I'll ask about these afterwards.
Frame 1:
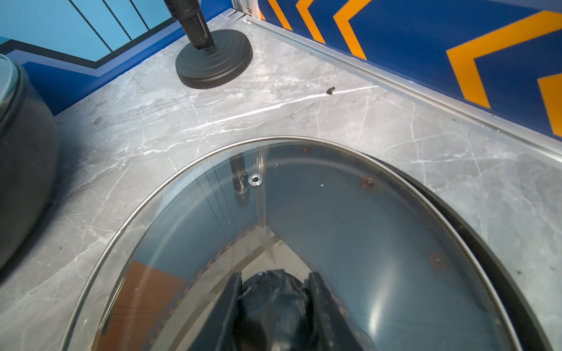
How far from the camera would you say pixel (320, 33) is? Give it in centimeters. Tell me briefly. Roughly 34.7 centimetres from the viewpoint.
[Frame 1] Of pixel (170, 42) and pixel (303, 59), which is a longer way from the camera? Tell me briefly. Pixel (170, 42) is further.
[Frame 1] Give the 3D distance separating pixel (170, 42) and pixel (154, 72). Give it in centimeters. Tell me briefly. Roughly 9.9 centimetres.
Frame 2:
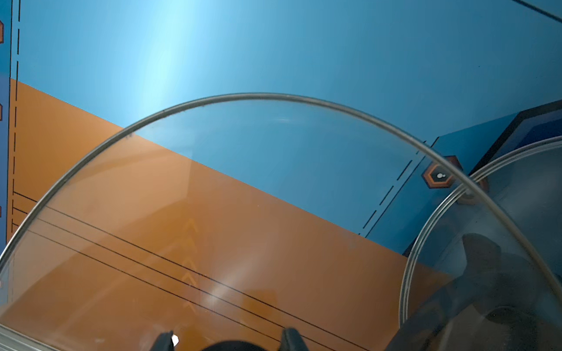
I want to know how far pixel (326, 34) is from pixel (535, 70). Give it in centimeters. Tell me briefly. Best guess: 24.4 centimetres.
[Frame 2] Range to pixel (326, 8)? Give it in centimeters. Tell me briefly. Around 37.5 centimetres.
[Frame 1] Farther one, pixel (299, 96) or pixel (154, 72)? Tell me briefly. It would be pixel (154, 72).
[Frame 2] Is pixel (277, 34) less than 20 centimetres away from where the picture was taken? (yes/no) No
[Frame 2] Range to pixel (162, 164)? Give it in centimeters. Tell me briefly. Pixel (162, 164) sits about 44.6 centimetres away.
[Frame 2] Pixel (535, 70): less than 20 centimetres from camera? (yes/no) No
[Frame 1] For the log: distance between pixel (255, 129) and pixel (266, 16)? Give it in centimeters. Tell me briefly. Roughly 33.8 centimetres.
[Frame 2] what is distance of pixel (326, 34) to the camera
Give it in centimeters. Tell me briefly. Its depth is about 38.6 centimetres.
